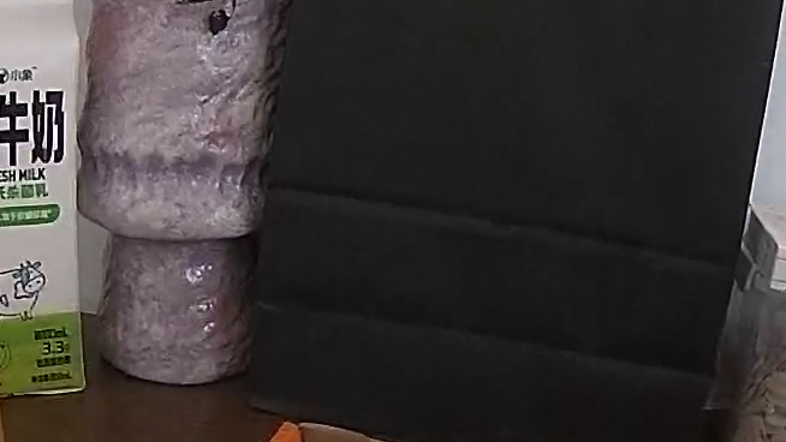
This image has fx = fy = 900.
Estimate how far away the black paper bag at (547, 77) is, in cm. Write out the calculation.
Real size ≈ 24.7 cm
Edge pixels: (287, 34), (762, 114)
Size in pixels = sqrt((762 - 287)^2 + (114 - 34)^2) = 482 px
Depth = focal length * real size / size in pixels = 900 * 24.7 / 482 = 46.1 cm
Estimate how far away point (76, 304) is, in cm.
46.1
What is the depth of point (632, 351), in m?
0.475
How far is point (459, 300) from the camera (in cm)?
47.7
